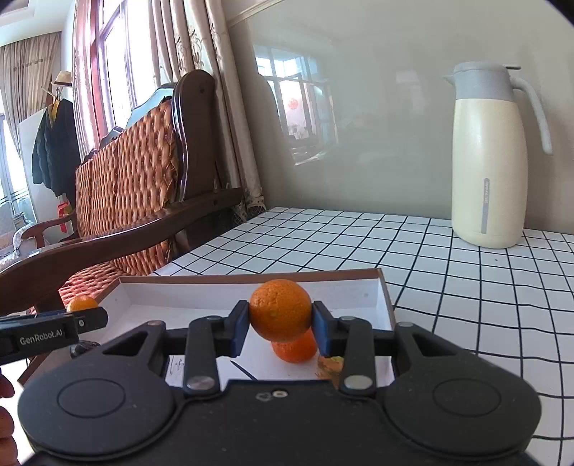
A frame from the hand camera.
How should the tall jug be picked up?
Grip it firmly by its handle and keep it upright in case there is liquid inside.
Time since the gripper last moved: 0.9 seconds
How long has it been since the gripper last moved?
It has been 0.9 seconds since the gripper last moved.
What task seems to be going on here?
A gripper seems to be moving a round piece of fruit into or out of a white container.
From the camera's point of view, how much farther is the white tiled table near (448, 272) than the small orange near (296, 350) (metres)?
0.087
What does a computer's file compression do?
It encodes data so that it usually takes up less storage space.
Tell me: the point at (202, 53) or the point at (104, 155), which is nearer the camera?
point at (202, 53)
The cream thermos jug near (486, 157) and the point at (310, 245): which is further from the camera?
point at (310, 245)
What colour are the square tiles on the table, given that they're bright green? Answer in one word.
White
